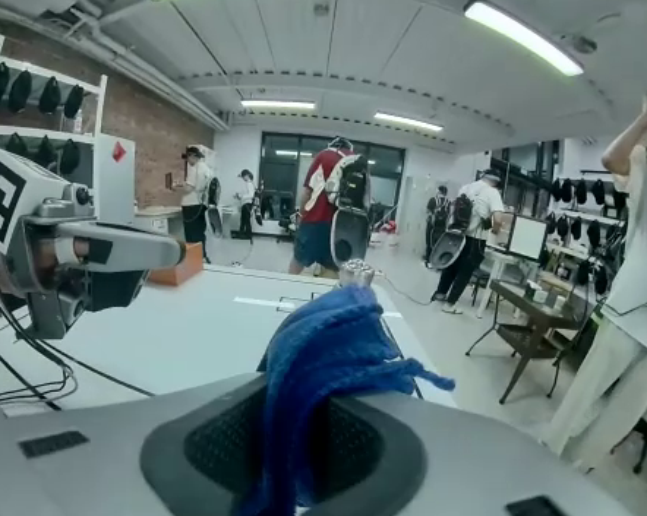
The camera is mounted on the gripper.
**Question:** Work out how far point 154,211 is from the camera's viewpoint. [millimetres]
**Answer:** 2442 millimetres.

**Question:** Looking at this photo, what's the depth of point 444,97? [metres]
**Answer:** 2.878 metres.

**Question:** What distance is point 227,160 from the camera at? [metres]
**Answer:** 4.651 metres.

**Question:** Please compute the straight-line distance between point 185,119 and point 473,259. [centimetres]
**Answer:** 512.0 centimetres.

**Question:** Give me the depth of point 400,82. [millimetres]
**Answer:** 2739 millimetres.

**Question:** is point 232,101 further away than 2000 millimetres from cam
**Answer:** Yes.

